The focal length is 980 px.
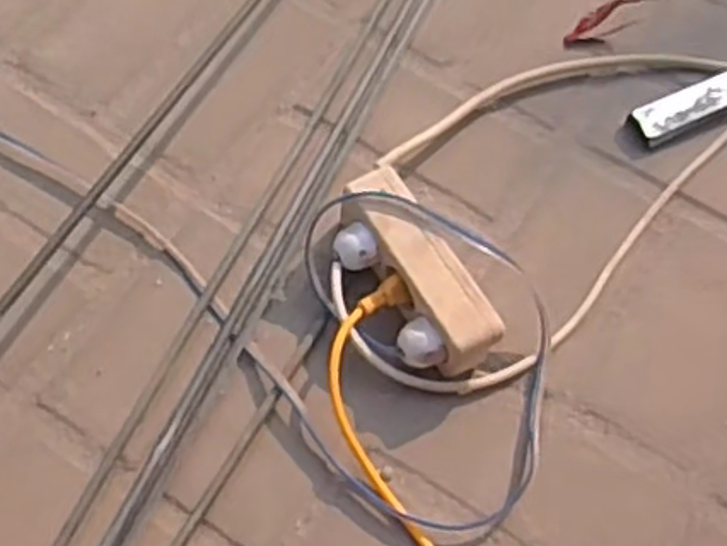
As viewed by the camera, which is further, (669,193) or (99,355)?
(669,193)

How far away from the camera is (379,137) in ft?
2.629

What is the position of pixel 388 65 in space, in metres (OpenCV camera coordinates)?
(0.021, -0.176, 0.832)

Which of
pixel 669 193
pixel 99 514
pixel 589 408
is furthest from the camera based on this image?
pixel 669 193

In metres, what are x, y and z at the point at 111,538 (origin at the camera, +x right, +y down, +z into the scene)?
(-0.166, 0.175, 0.645)

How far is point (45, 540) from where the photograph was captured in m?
0.642

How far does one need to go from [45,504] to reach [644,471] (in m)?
0.414

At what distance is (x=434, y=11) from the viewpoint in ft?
2.832

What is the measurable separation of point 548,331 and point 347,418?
16.1 cm

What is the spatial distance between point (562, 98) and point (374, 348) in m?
0.292

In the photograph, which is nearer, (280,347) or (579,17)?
(280,347)

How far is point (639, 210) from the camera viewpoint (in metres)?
0.798

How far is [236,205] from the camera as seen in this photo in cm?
76.7

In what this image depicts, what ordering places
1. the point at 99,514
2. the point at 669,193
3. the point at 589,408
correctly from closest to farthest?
the point at 99,514
the point at 589,408
the point at 669,193

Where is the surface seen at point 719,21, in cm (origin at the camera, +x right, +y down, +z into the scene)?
(32.1, -22.7, 89.7)

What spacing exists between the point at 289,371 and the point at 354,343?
2.03 inches

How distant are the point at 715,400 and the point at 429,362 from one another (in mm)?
221

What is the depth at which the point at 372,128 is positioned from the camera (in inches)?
31.64

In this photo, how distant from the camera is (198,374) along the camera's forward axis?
0.698m

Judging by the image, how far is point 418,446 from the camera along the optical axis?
69.3 cm

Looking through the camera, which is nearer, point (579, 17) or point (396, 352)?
point (396, 352)

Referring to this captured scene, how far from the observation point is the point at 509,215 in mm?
789

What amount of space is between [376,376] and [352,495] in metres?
0.084
